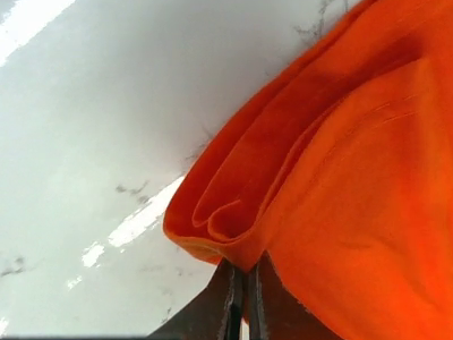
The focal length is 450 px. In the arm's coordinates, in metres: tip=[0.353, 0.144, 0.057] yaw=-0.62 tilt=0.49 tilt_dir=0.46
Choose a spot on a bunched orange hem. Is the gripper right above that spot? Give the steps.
Bunched orange hem: at (221, 228)
Where the gripper would land: (238, 243)
Error right in the picture ~ -0.006 m
Error up in the picture ~ 0.005 m
Picture right, in the arm's axes = (cos(yaw), sin(yaw)) = (cos(-0.62), sin(-0.62)) = (0.814, -0.581)
Picture up, in the arm's axes = (-sin(yaw), cos(yaw)) = (0.581, 0.814)
Move = error right * picture right + error up * picture up = -0.006 * (0.814, -0.581) + 0.005 * (0.581, 0.814) = (-0.002, 0.008) m
Goal = tip + move = (0.353, 0.144) + (-0.002, 0.008) = (0.351, 0.152) m
Distance to move = sqrt((-0.002)**2 + 0.008**2) = 0.008 m
Lined up (within 0.02 m)? 0.008 < 0.02, so yes
